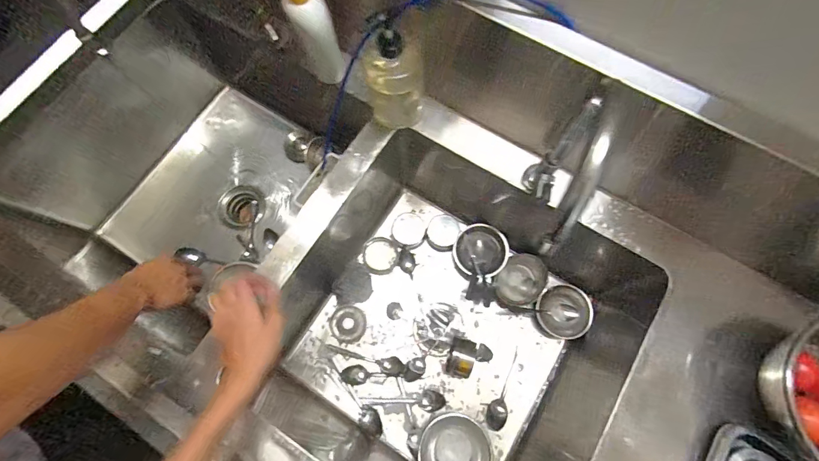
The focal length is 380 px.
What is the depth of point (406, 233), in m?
0.846
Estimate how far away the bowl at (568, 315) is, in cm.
79.8
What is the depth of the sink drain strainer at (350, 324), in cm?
82.6
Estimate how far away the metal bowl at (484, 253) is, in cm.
84.7
